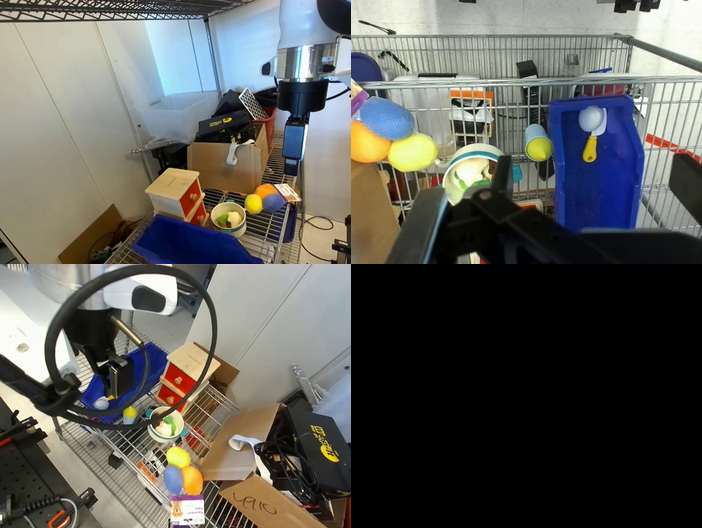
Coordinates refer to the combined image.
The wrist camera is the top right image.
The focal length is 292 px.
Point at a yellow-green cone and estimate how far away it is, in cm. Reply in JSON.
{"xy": [539, 146], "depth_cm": 48.8}
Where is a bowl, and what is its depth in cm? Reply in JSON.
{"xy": [473, 150], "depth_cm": 52.1}
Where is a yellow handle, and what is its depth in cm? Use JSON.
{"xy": [590, 150], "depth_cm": 56.2}
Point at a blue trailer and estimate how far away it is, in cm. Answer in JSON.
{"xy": [595, 194], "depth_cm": 61.8}
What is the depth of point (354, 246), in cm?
50.4
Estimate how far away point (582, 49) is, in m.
1.140
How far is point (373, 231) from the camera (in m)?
0.547
